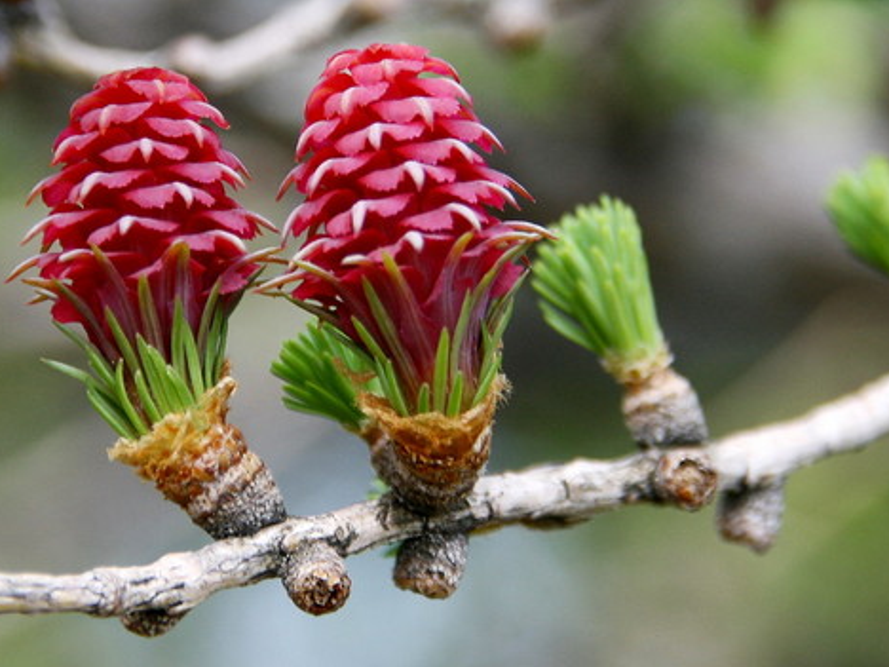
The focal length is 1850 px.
physical length of the larch flower seen at (156, 285):
0.8 inches
the larch flower seen at (156, 285) width across:
0.3 inches
the larch flower seen at (156, 285) depth (from camera):
3.0 inches
